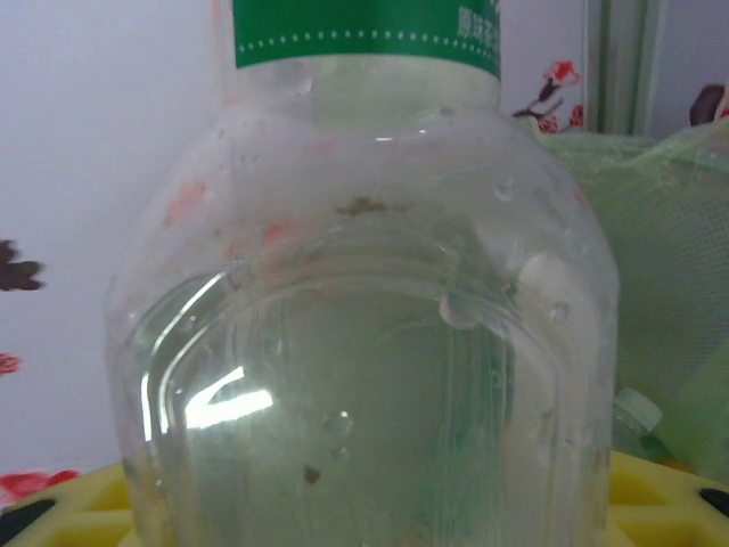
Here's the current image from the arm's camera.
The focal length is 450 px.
Which is at a greater distance from the camera, the spot at pixel x=630, y=116 or the spot at pixel x=616, y=222?
spot at pixel x=630, y=116
Depth estimate for the spot at pixel x=646, y=140, please. Measure in mm.
204
Which is closer to where the photo was taken from, the spot at pixel x=165, y=116 or the spot at pixel x=510, y=99?
spot at pixel x=165, y=116
how far away is the spot at pixel x=82, y=343 from the camera in this shot
Measure in mm.
323
